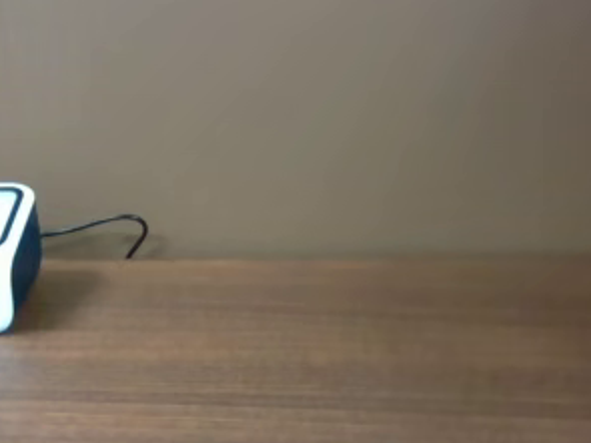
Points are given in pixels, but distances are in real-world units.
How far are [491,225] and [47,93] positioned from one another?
0.433 m

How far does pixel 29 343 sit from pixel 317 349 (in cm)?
21.9

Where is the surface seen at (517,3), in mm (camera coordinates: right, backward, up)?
(182, -574, 180)

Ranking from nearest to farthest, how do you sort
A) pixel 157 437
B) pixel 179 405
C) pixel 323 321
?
pixel 157 437, pixel 179 405, pixel 323 321

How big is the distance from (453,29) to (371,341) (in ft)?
0.909

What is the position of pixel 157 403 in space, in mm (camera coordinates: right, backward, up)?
(-90, -410, -119)

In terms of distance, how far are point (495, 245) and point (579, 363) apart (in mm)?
198

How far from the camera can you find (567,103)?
0.608 meters

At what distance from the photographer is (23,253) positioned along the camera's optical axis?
1.644 ft

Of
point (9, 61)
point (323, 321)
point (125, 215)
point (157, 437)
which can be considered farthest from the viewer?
point (125, 215)

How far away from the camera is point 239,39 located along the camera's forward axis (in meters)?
0.569

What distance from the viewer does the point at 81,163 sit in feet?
1.967

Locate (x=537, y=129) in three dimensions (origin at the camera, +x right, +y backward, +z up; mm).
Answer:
(216, -615, 81)

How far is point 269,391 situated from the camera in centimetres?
42.7

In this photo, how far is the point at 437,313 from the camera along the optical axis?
0.536 m

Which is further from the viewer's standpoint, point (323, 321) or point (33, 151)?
point (33, 151)

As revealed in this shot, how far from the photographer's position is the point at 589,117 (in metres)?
0.614

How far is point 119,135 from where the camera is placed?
59.3 centimetres

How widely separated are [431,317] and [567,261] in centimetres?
18.8

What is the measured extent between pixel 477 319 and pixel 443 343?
0.050 m

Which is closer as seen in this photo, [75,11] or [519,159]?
[75,11]

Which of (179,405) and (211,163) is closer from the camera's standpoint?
(179,405)

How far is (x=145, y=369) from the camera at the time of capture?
1.467 ft
